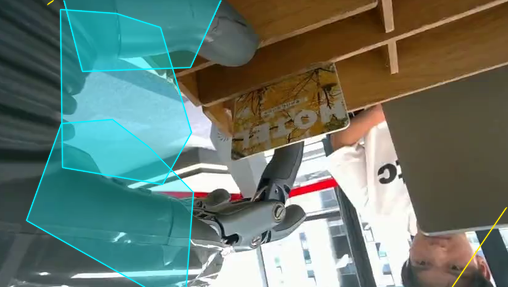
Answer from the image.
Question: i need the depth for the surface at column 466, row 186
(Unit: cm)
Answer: roughly 20 cm

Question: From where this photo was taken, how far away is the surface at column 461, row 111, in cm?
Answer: roughly 23 cm

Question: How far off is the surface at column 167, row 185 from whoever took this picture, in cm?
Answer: roughly 319 cm

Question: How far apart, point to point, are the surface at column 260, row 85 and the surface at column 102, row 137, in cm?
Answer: roughly 260 cm

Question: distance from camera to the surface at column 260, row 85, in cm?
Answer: roughly 14 cm

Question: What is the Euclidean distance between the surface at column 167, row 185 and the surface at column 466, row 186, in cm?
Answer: roughly 325 cm

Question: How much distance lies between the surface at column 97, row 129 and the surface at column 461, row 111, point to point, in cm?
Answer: roughly 246 cm

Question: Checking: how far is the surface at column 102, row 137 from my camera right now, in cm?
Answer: roughly 237 cm

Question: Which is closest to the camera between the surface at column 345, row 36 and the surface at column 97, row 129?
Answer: the surface at column 345, row 36

